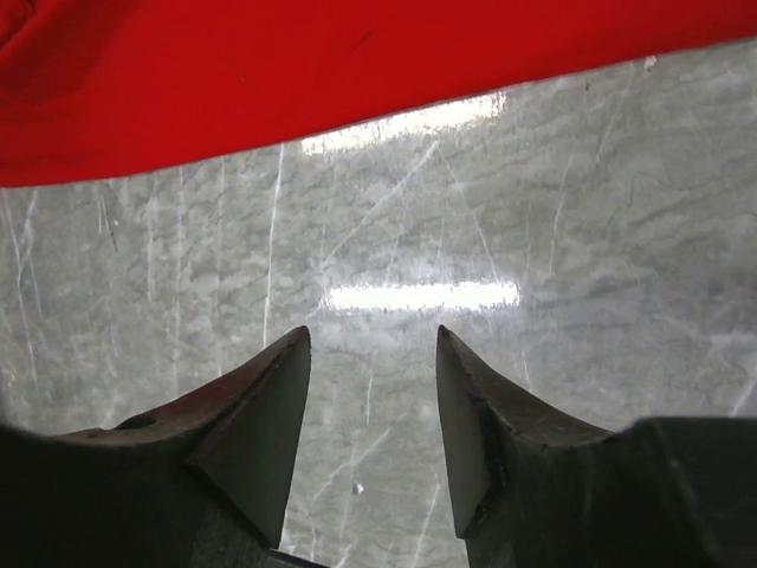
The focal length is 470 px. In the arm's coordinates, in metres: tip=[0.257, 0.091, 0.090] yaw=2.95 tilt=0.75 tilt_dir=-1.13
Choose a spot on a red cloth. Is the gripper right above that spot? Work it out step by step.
Red cloth: at (116, 88)
Going straight down, the gripper lands at: (460, 278)
Error right in the picture ≈ -0.220 m
Error up in the picture ≈ 0.093 m
Picture right, in the arm's axes = (cos(yaw), sin(yaw)) = (cos(2.95), sin(2.95)) = (-0.982, 0.190)
Picture up, in the arm's axes = (-sin(yaw), cos(yaw)) = (-0.190, -0.982)
Move = error right × picture right + error up × picture up = -0.220 × (-0.982, 0.190) + 0.093 × (-0.190, -0.982) = (0.198, -0.133) m
Goal = tip + move = (0.257, 0.091) + (0.198, -0.133) = (0.455, -0.042) m
Distance to move = √(0.198² + (-0.133)²) = 0.239 m
Lined up (within 0.02 m)? 0.239 ≥ 0.02, so no
